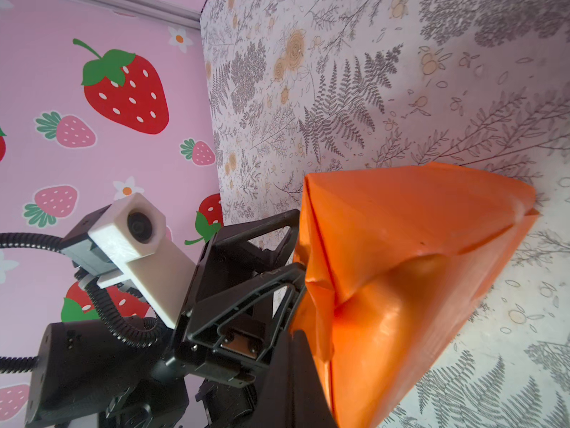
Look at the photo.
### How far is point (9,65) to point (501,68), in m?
About 0.777 meters

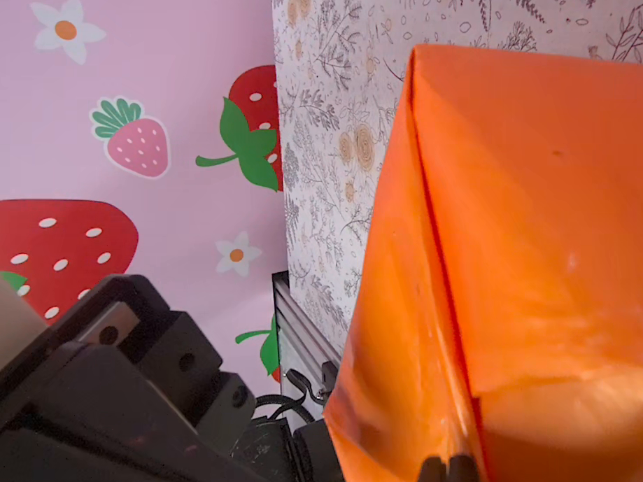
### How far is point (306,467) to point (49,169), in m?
About 0.429 meters

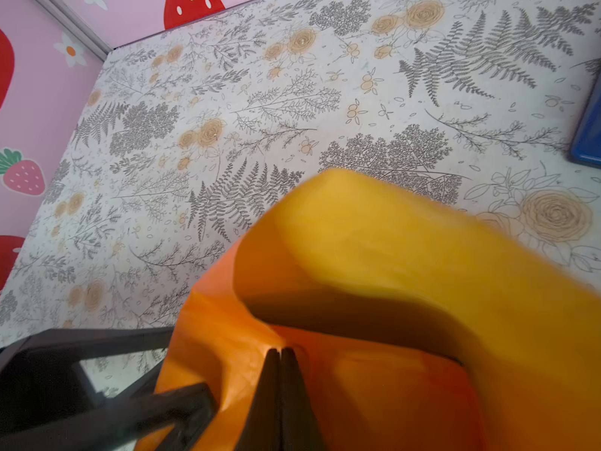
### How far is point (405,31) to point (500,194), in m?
About 0.204 meters

